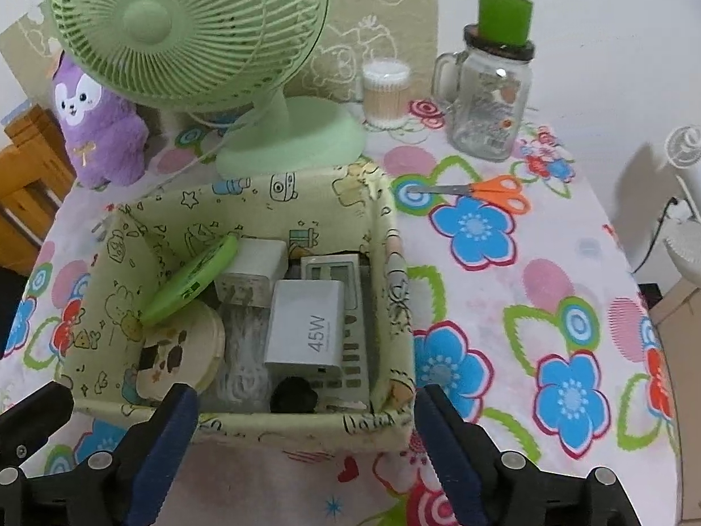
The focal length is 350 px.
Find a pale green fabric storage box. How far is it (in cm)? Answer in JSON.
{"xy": [245, 429], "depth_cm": 14.0}
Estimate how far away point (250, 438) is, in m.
0.144
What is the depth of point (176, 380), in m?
0.208
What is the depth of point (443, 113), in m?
0.374
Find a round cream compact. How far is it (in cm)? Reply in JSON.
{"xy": [177, 355], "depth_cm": 21.7}
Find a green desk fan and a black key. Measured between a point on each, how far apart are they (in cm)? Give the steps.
Green desk fan: pixel (206, 34), depth ~ 16.2 cm
Black key: pixel (296, 395), depth ~ 20.5 cm
Gap in the image plane ~ 22.6 cm
Depth gap = 20.5 - 16.2 = 4.3 cm
Straight-line distance = sqrt(gap in the image plane**2 + depth gap**2) = sqrt(22.6**2 + 4.3**2) = 23.0 cm
